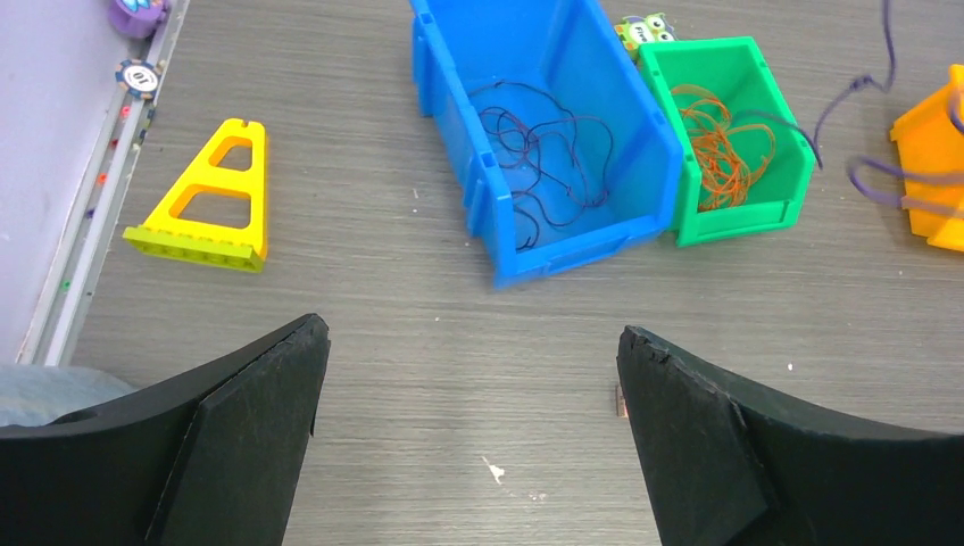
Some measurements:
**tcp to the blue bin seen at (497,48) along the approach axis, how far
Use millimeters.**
381 mm.

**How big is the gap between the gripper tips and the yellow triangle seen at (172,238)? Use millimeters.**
324 mm.

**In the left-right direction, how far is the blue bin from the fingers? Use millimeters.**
Right by 19 mm.

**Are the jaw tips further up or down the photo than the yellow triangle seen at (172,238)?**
Down.

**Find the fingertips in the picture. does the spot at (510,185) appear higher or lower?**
Higher.

